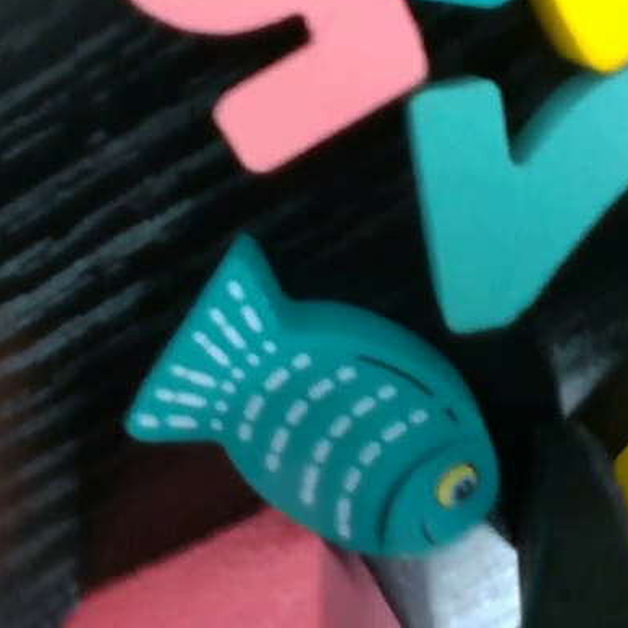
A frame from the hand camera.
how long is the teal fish 39 millimetres.
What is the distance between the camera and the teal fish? 104 millimetres.
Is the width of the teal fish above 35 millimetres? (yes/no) No.
